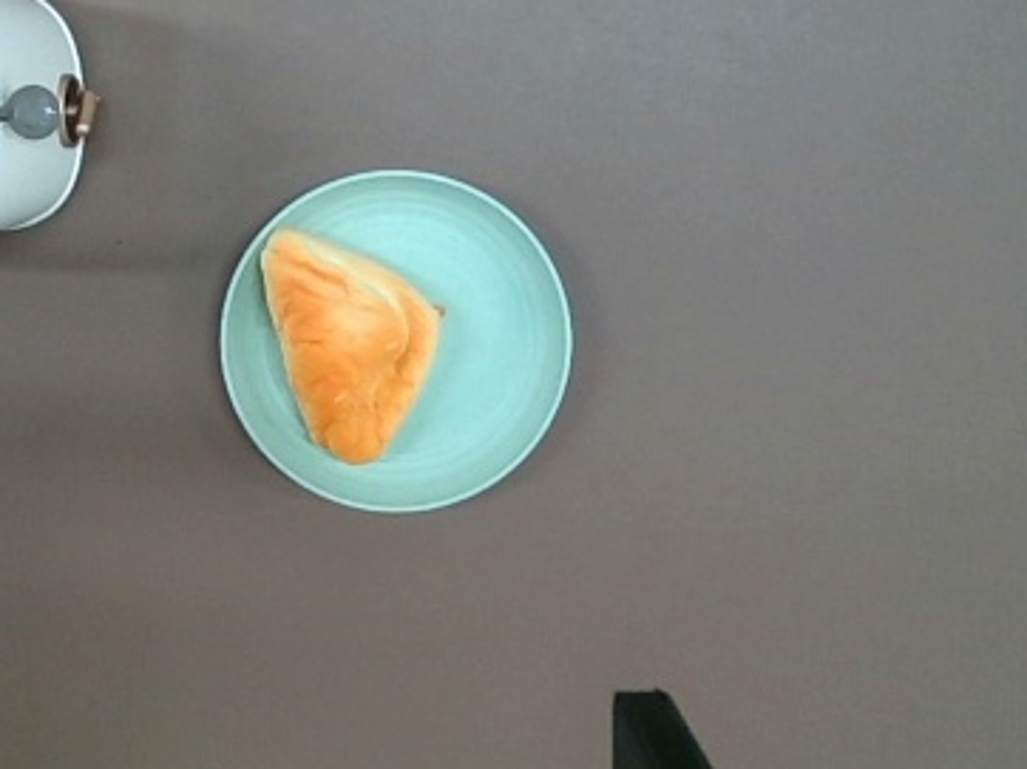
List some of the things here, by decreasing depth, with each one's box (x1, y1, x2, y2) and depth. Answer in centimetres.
1. light green plate: [221, 170, 573, 514]; 63.4 cm
2. bread slice: [261, 230, 443, 465]; 59.3 cm

